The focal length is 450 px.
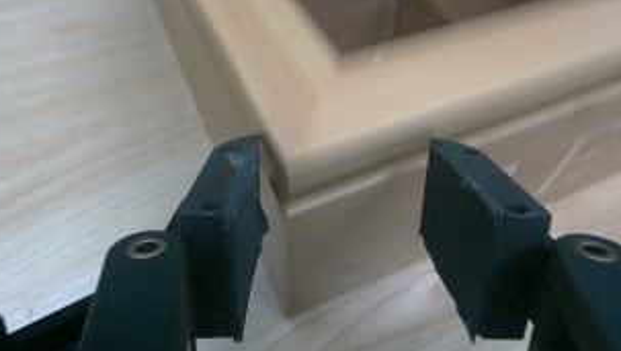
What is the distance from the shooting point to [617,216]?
0.627ft

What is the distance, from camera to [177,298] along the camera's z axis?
0.196 feet

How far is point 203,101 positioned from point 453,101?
0.400ft

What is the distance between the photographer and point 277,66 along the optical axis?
0.335 feet

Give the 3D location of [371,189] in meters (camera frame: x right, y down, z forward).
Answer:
(0.014, 0.003, 0.100)

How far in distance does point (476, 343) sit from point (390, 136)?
103 millimetres

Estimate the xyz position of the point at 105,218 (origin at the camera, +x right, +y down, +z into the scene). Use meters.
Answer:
(-0.085, 0.018, 0.182)

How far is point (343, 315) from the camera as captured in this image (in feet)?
0.535

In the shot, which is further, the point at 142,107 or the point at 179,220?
the point at 142,107

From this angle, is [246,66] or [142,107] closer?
[246,66]

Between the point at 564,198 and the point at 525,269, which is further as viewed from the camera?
the point at 564,198

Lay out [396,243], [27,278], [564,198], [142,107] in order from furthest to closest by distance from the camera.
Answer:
[142,107]
[564,198]
[27,278]
[396,243]

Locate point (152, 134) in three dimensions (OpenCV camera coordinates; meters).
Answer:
(-0.075, -0.019, 0.209)

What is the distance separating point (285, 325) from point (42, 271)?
0.313 ft

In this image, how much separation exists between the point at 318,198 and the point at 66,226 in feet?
0.435

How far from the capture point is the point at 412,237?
14.9 centimetres

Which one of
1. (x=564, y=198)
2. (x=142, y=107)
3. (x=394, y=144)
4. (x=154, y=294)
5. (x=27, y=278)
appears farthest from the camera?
(x=142, y=107)

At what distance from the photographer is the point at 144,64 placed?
237 millimetres

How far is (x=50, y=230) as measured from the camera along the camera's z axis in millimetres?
178

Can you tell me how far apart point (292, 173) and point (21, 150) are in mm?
171

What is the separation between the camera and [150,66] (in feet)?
0.774

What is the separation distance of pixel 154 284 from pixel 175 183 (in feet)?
0.450

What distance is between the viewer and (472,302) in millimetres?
82
